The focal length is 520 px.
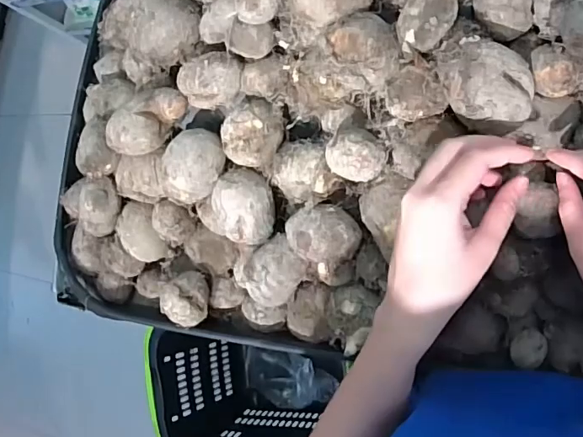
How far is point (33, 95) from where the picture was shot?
1994 millimetres

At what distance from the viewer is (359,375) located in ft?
1.12

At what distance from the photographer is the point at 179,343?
1.26 m

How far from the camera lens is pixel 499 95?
0.29 metres

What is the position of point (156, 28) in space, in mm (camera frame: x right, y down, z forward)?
(-128, -167, 434)

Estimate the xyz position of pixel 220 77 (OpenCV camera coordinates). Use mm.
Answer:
(-62, -116, 418)

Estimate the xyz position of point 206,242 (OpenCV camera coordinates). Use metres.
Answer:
(-0.083, 0.022, 0.500)

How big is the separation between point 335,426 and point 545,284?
0.21 metres

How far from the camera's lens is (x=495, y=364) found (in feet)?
1.40

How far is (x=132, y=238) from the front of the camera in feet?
1.67

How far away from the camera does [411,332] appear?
1.006 ft

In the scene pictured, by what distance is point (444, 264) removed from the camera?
0.935 ft

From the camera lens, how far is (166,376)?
1221 millimetres
